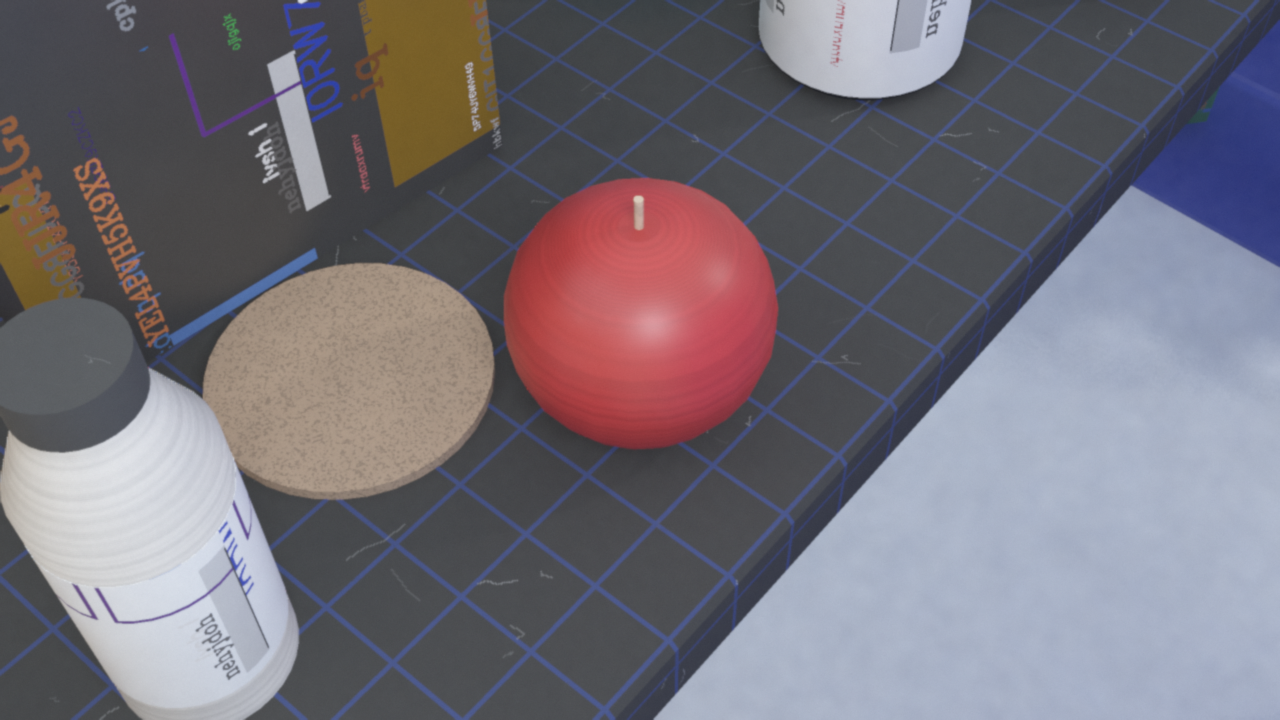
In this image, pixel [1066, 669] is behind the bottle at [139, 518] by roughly one thousand forty-five millimetres.
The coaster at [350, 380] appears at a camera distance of four hundred forty-eight millimetres.
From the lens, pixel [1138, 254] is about one thousand six hundred seventy-two millimetres away.
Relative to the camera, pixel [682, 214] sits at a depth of three hundred ninety-nine millimetres.
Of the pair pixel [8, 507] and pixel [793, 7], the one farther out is pixel [793, 7].
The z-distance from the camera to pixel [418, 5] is four hundred forty-seven millimetres.
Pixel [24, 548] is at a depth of four hundred eighteen millimetres.
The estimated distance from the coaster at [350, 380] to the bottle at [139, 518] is one hundred thirty-nine millimetres.
